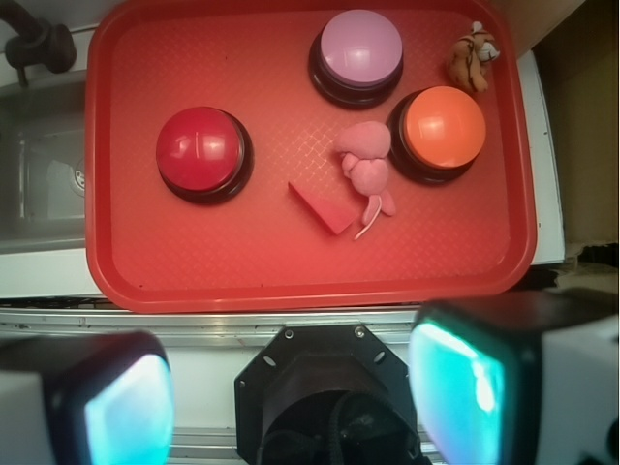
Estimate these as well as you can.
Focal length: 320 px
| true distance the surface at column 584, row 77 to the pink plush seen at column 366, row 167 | 9 in |
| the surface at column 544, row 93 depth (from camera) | 12 in |
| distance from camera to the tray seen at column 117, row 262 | 11 in |
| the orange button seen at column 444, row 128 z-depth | 10 in |
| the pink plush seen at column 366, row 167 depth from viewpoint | 11 in |
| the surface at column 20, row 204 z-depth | 12 in |
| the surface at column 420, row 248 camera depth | 12 in |
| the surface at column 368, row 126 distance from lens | 11 in |
